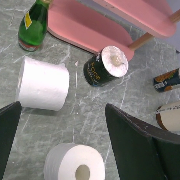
Query: Looking at the image, is the white roll located at (44, 89) situated on the gripper's left or right?
Result: left
Query: Which way is the upright roll located at (74, 169) from the fingertips, left or right, and how far?
Result: right by 0.019 meters
Query: Say the depth of the white roll located at (44, 89).
Result: 0.316 meters
Query: Distance the end effector must still advance to come level with the dark-banded roll located at (105, 67)?
Result: 0.226 meters
Query: what is distance of the green bottle located at (35, 26) to the camera
Result: 0.350 meters
Query: Is the dark-banded roll located at (105, 67) right of the gripper or left of it?
Result: right
Query: left or right of the jaws: the green bottle located at (35, 26)
Result: left
